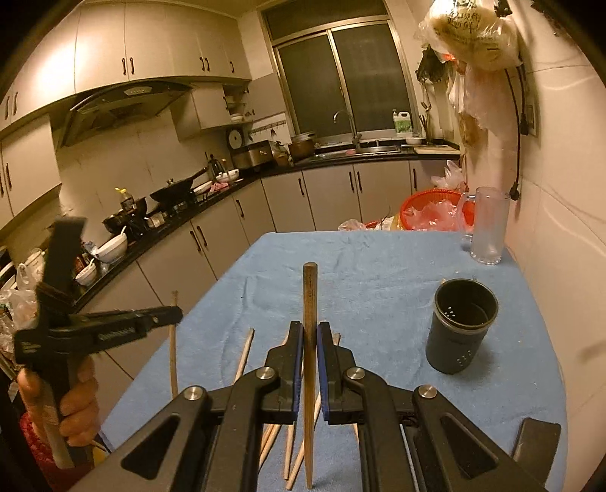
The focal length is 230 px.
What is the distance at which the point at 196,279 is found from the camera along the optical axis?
3.940 ft

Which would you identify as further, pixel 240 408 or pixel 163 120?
pixel 163 120

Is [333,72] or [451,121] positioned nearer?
[451,121]

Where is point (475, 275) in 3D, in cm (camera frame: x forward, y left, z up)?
(37.2, -33.5, -1.7)

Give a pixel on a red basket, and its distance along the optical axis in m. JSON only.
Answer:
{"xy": [432, 211], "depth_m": 0.637}

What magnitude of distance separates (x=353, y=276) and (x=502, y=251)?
1.138 feet

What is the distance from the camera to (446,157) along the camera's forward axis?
1.09 m

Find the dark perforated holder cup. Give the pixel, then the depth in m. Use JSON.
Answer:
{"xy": [459, 325], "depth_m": 0.196}

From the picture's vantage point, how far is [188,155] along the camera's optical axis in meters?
1.60

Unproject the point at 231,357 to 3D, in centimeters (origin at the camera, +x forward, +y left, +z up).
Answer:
(34.7, 12.3, -14.9)

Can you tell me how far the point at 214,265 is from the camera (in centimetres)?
132.7

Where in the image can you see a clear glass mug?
(488, 226)

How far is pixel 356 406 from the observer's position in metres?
0.07

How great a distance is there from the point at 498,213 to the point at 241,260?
0.63m

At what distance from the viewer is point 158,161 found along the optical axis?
134.9cm

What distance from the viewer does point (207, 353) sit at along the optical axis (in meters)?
0.36

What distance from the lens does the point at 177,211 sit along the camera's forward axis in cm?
119.0

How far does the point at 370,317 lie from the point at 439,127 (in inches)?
70.79

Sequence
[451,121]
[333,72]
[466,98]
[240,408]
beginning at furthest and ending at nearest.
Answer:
[333,72] → [451,121] → [466,98] → [240,408]

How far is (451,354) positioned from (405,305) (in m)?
0.15
